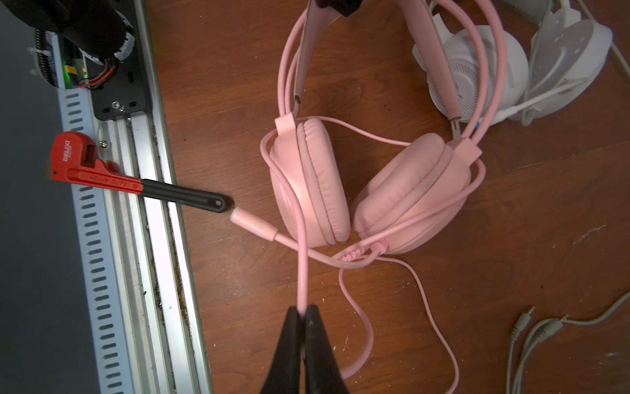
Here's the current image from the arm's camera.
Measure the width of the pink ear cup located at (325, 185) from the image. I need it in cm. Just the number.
2.5

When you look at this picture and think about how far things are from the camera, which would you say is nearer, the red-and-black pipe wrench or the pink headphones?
pink headphones

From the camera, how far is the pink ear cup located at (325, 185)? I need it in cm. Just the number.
16.1

